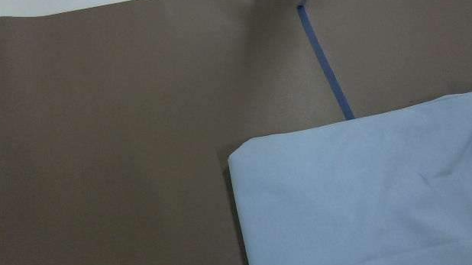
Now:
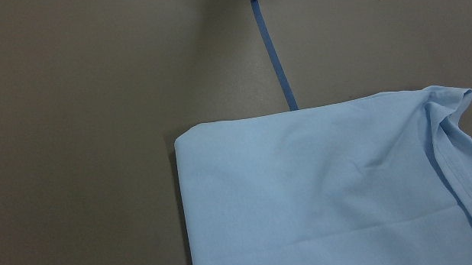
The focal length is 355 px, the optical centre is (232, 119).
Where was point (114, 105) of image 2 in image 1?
[166, 123]
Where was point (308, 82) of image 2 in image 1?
[364, 89]
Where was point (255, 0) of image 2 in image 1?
[301, 6]
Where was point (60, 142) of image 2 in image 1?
[117, 163]
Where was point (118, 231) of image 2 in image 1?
[177, 252]
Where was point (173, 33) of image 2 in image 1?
[220, 48]
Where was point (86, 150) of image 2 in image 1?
[142, 169]
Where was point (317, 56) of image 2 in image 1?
[371, 60]
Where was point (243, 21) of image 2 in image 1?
[290, 30]
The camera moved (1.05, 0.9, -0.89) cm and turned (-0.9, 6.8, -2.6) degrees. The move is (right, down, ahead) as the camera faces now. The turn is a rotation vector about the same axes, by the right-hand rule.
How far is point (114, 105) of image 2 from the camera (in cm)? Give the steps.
In image 1: (166, 123)
Lens distortion: small
Corrected for the turn = (166, 123) rotated by (0.9, -6.8, 2.6) degrees = (121, 113)
Disparity in y = 113 - 105 = 8 px, too small to triangulate
Depth by eye ~ 36.2 cm
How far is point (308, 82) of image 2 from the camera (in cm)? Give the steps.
In image 1: (364, 89)
Lens distortion: small
Corrected for the turn = (364, 89) rotated by (0.9, -6.8, 2.6) degrees = (319, 89)
Disparity in x = 319 - 308 = 11 px
Pixels from centre = 319 - 232 = 87 px
Depth = (focal length * move right - pixels from centre * move ahead) / disparity = (355 * 1.05 - 87 * (-0.89)) / 11 = (372.75 - (-77.43)) / 11 = 450.18 / 11 = 40.9 cm
